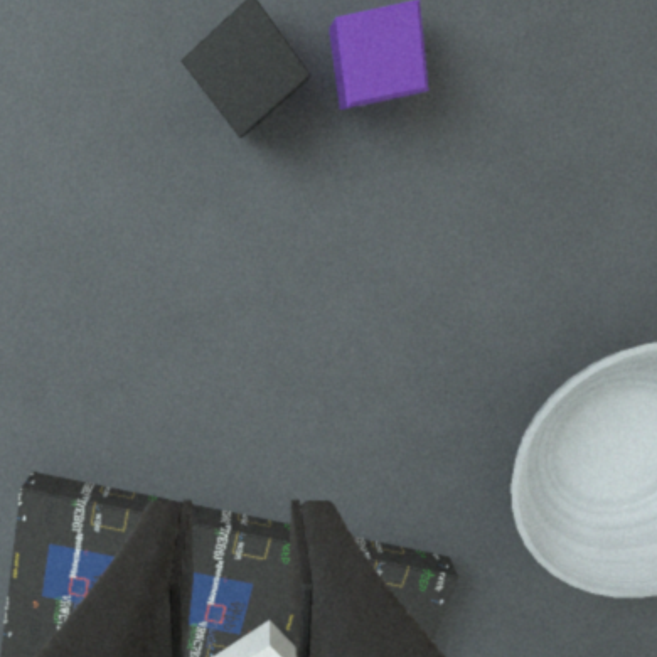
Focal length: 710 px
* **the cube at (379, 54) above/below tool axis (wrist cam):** 97 mm up
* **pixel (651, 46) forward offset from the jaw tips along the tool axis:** 219 mm
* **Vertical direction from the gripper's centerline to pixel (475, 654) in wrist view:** Down
